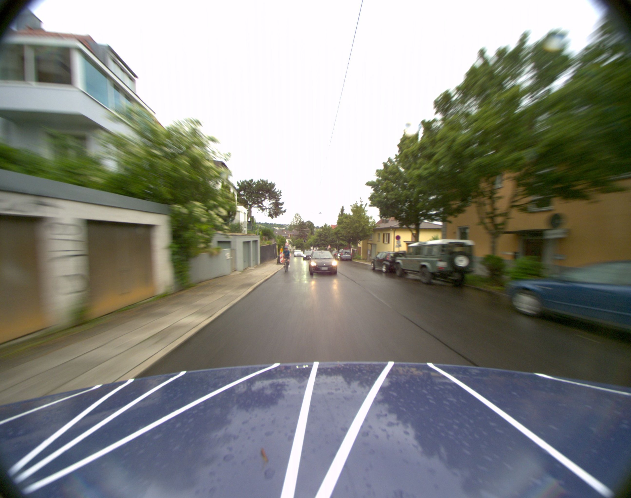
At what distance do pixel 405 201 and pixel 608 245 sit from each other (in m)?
8.46

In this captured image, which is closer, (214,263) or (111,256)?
(111,256)

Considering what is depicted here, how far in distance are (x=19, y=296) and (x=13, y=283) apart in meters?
0.24

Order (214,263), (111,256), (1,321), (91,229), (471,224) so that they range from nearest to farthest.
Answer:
(1,321) < (91,229) < (111,256) < (214,263) < (471,224)

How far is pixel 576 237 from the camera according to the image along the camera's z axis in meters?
9.50

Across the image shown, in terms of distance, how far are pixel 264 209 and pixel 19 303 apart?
1522 inches

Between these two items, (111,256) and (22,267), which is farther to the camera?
(111,256)

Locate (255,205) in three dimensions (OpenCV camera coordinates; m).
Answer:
(-11.61, -8.72, 42.09)

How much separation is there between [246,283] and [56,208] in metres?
6.81

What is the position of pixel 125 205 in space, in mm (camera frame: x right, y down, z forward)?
(-4757, -1151, 5509)

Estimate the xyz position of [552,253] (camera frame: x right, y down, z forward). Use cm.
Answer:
(1098, 7, 1034)

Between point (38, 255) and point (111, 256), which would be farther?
point (111, 256)

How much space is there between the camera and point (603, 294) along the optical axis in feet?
12.6

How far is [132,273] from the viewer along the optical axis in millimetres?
5913

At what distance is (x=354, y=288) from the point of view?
8.70m

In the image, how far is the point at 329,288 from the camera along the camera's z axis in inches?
359

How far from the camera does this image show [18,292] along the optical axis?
361 centimetres

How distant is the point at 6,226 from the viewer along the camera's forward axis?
348cm

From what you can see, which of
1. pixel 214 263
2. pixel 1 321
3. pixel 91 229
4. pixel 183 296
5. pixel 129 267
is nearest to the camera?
pixel 1 321

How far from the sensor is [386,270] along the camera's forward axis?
1481cm

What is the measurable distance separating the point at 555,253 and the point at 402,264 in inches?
261

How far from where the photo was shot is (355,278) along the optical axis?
39.1ft

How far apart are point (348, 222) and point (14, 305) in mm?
30341
